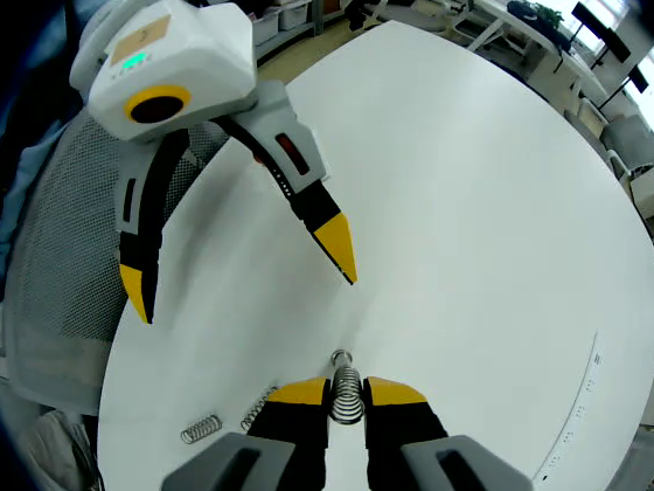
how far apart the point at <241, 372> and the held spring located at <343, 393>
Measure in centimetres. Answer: 13.5 cm
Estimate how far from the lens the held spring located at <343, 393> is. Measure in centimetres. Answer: 9.7 cm
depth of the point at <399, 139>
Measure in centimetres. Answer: 25.8 cm
